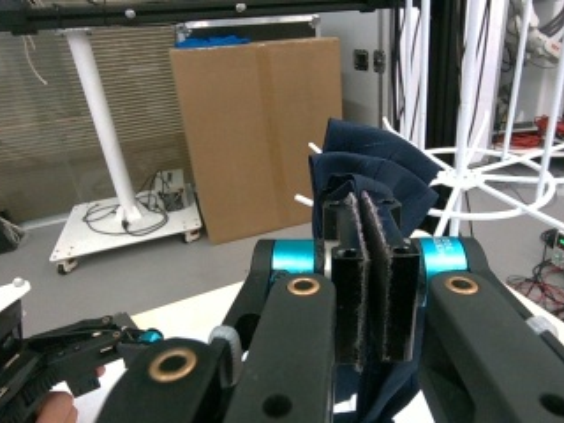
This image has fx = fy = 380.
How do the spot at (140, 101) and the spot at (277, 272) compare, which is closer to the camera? The spot at (277, 272).
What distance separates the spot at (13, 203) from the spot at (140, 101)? Roughly 91 centimetres.
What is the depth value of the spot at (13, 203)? Roughly 226 centimetres.
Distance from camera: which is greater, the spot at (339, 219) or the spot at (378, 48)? The spot at (378, 48).
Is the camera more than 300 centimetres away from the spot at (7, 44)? No.
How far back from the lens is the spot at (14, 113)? Roughly 210 centimetres.
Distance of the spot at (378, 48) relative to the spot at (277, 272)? Roughly 208 centimetres.
